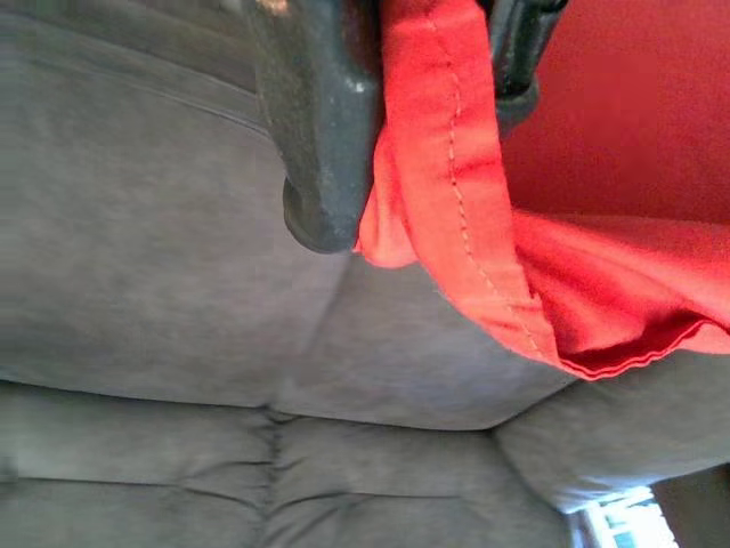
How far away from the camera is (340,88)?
6.1cm

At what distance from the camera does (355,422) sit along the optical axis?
87.3 cm

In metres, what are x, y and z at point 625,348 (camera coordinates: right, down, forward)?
(0.041, 0.012, 0.072)

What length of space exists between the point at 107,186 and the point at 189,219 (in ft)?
0.253

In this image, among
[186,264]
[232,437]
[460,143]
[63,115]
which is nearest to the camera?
[460,143]

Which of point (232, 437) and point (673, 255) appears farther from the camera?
point (232, 437)

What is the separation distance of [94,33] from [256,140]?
16.6 cm

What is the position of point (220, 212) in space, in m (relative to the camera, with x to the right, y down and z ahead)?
(-0.151, -0.060, 0.457)

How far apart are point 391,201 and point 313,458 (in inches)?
34.03

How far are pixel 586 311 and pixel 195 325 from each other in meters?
0.561

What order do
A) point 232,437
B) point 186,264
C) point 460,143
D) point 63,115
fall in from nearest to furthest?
point 460,143 < point 63,115 < point 186,264 < point 232,437

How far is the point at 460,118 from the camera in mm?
54

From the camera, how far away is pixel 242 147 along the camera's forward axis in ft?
1.432

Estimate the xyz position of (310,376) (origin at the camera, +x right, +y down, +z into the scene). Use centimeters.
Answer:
(-9.6, 16.8, 73.5)

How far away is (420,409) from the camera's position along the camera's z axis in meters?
0.820

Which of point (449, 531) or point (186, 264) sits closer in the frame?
point (186, 264)

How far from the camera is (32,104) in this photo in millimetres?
376

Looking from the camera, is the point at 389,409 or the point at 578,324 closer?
the point at 578,324

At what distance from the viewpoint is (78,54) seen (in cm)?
38.8

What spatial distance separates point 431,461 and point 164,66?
0.797 meters

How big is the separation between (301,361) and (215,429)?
24.7cm

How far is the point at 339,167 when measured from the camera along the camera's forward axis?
0.201ft

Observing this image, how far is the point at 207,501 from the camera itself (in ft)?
2.538
